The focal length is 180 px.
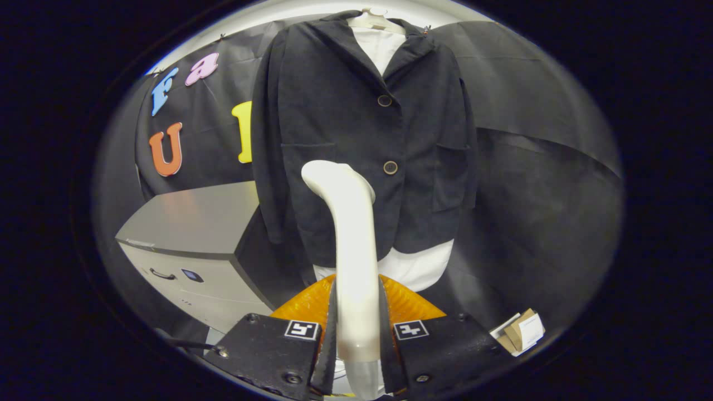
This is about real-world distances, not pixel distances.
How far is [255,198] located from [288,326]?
343mm

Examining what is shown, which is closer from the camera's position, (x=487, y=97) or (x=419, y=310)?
(x=419, y=310)

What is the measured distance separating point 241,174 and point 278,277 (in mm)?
559

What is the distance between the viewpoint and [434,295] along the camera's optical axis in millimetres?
951

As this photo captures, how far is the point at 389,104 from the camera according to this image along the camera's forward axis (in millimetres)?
237

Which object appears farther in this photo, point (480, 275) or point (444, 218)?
point (480, 275)

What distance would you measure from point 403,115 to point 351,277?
27.1 cm

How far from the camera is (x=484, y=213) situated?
601 millimetres

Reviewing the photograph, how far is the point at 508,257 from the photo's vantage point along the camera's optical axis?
50.4 centimetres

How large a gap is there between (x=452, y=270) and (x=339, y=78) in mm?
1040

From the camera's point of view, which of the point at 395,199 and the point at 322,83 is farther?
the point at 395,199

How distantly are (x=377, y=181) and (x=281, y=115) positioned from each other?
196 millimetres

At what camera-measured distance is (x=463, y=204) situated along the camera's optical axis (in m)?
0.392

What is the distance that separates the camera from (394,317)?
3.09 inches

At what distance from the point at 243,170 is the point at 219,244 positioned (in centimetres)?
57.4

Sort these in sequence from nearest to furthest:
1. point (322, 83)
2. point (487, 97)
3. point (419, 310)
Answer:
point (419, 310)
point (322, 83)
point (487, 97)

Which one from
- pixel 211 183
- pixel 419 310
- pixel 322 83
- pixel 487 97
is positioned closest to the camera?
pixel 419 310

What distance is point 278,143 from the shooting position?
25.4 centimetres

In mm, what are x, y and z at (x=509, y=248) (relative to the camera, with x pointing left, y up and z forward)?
(-581, -200, 496)

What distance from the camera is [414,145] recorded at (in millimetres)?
273

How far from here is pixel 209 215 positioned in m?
0.264

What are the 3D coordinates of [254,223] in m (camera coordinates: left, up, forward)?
(0.185, -0.040, 0.269)

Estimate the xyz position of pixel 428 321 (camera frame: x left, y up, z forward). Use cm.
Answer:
(-3.3, -6.6, 6.5)
